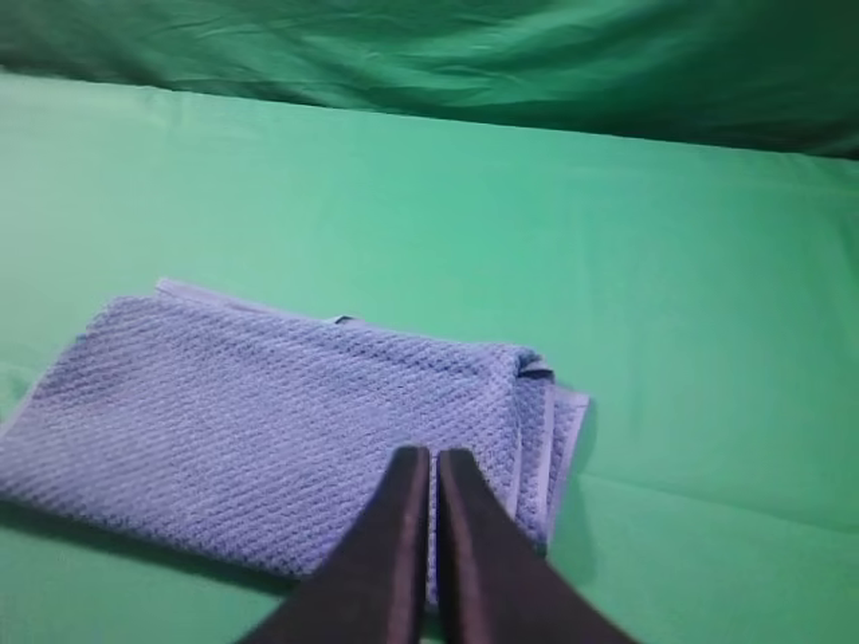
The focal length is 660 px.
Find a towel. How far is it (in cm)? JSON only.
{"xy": [207, 423], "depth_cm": 51.3}
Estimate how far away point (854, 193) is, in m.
0.592
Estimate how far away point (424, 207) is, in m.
0.644
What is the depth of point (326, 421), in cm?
50.2
